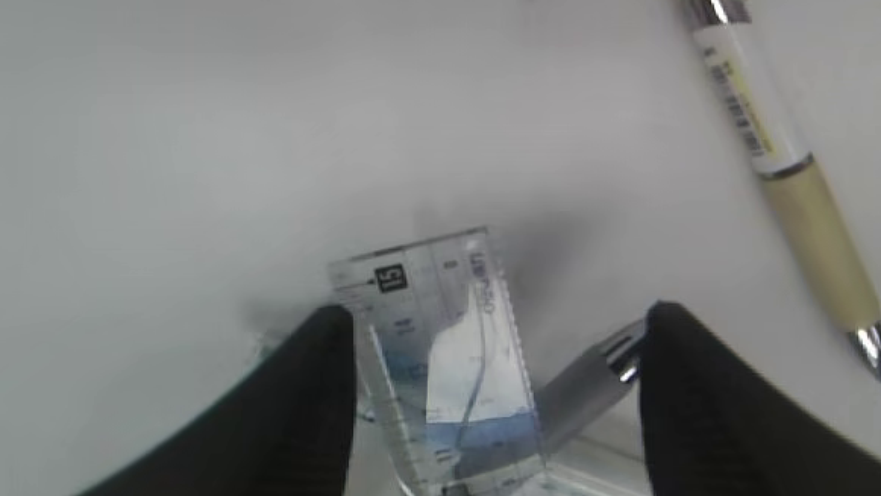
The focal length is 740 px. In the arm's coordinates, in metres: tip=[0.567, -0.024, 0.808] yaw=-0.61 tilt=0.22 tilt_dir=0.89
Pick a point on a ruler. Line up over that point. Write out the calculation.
Ruler: pixel (440, 354)
Where the gripper would land: (497, 334)
Error right in the image: about -0.010 m
Error up in the image: about -0.003 m
Image right, in the arm's axes = (cos(yaw), sin(yaw)) = (cos(-0.61), sin(-0.61)) = (0.820, -0.573)
Image up, in the arm's axes = (-sin(yaw), cos(yaw)) = (0.573, 0.820)
Move = error right * image right + error up * image up = -0.010 * (0.820, -0.573) + (-0.003) * (0.573, 0.820) = (-0.010, 0.003) m
Target = tip + move = (0.567, -0.024) + (-0.010, 0.003) = (0.557, -0.021) m
Length of the move = sqrt((-0.010)^2 + 0.003^2) = 0.010 m
Lined up before the move (within 0.02 m)? 0.010 < 0.02, so yes
